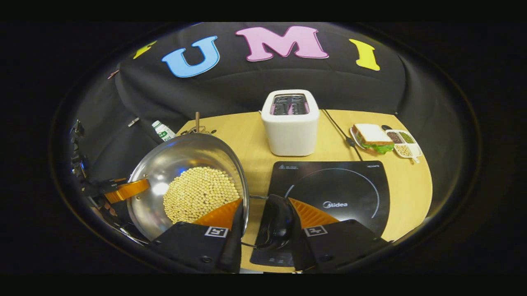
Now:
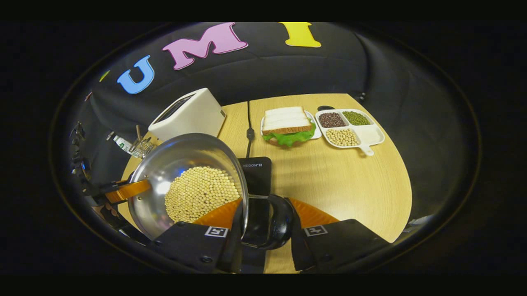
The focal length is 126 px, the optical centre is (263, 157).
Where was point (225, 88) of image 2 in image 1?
hidden
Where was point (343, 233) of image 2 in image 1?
on the gripper
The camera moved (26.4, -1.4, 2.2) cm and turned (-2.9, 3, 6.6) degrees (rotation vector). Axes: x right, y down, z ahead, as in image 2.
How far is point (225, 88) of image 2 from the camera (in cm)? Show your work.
Match in image 1: hidden, so can't triangulate
Estimated depth ≈ 48.1 cm
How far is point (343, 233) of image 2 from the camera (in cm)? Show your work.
Match in image 1: it moves with the camera, so can't triangulate
Estimated depth ≈ 5.1 cm
